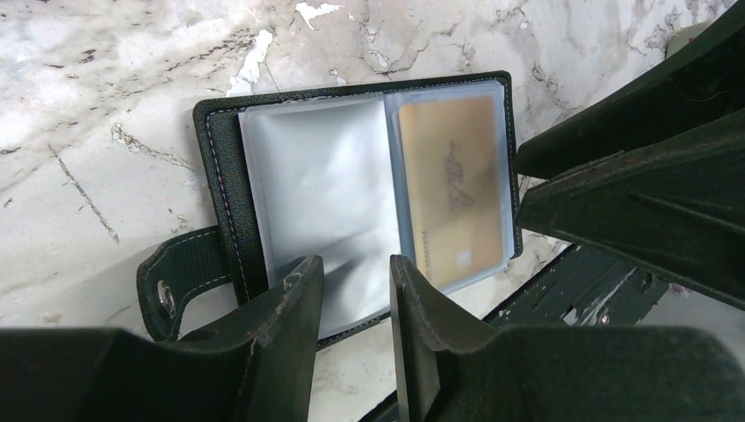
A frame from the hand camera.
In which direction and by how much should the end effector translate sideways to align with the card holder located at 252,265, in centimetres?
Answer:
3.7 to the left
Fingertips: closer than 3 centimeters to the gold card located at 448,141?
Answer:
nope
